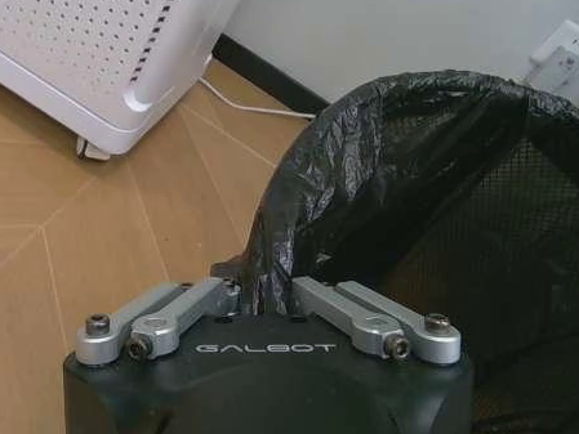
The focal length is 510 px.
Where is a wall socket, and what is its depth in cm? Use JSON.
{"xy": [573, 48], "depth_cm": 86.5}
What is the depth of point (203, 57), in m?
0.797
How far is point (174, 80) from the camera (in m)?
0.676
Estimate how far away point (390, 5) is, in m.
0.941
